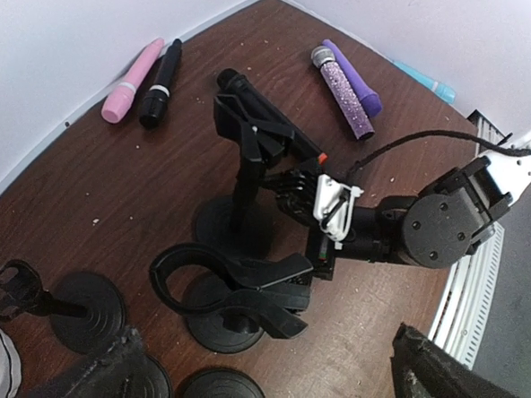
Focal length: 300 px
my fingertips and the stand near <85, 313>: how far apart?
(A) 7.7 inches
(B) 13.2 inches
B
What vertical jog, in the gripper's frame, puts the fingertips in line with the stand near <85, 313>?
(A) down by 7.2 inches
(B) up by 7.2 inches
A
